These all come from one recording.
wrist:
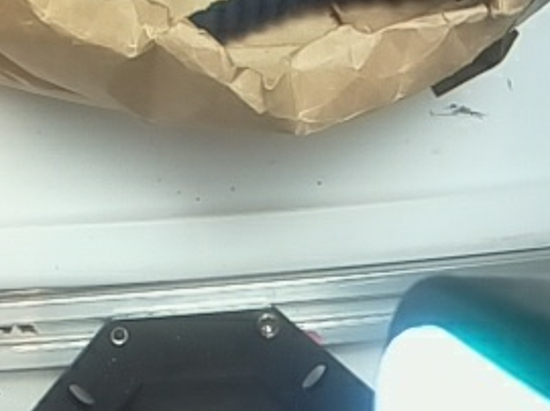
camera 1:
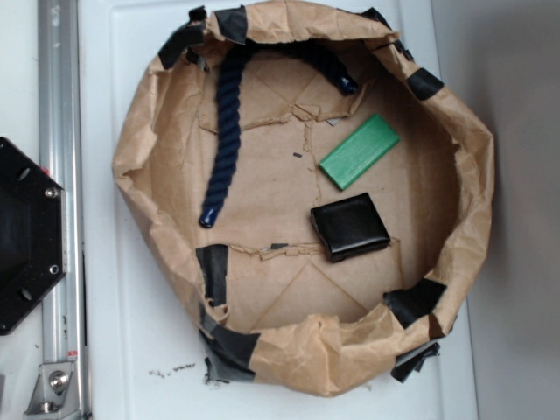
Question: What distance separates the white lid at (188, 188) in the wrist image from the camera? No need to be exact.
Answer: 29 centimetres.

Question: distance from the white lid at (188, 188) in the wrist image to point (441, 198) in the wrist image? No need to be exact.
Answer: 11 centimetres.

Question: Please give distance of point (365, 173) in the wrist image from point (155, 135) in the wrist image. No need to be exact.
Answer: 9 centimetres.

